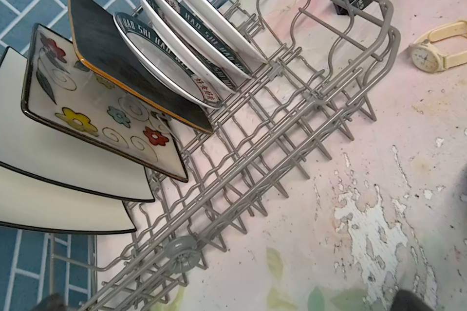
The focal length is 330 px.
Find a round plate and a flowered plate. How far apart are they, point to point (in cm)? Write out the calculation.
Round plate: at (168, 76), depth ≈ 39.0 cm
Flowered plate: at (70, 98), depth ≈ 36.4 cm
Offset in the image plane ≈ 10.6 cm
Depth offset = 39.0 − 36.4 = 2.6 cm
Total distance = √(offset in the image plane² + depth offset²) = √(10.6² + 2.6²) = 10.9 cm
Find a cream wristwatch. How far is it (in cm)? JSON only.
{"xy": [431, 60], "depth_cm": 32.1}
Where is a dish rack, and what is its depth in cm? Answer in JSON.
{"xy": [330, 54], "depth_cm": 40.1}
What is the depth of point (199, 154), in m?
0.445
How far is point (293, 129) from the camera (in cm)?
38.2
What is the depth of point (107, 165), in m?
0.430
